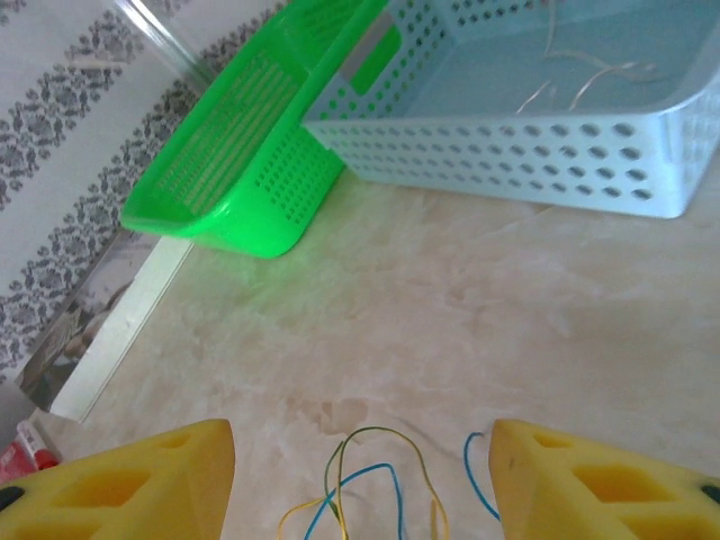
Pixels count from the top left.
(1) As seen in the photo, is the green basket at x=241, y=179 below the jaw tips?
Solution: No.
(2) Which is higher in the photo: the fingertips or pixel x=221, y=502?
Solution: In the photo, the fingertips appear higher than pixel x=221, y=502.
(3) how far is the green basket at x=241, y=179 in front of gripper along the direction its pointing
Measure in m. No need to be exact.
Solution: Looking down the gripper's axis, the fingertips are behind the green basket at x=241, y=179 by 0.28 meters.
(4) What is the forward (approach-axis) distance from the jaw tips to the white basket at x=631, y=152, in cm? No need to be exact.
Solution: Only counting the approach direction, the white basket at x=631, y=152 is forward of the fingertip plane by 14 centimeters.
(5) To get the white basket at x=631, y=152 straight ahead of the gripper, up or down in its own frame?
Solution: In the end effector's frame, the vertical direction toward the white basket at x=631, y=152 is up.
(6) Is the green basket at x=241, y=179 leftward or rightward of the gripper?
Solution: From the hand's current position, the green basket at x=241, y=179 is to the left.
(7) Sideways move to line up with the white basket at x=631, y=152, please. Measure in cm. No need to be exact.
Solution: Taken left-right from the claw, the white basket at x=631, y=152 is located 13 centimeters to the right.
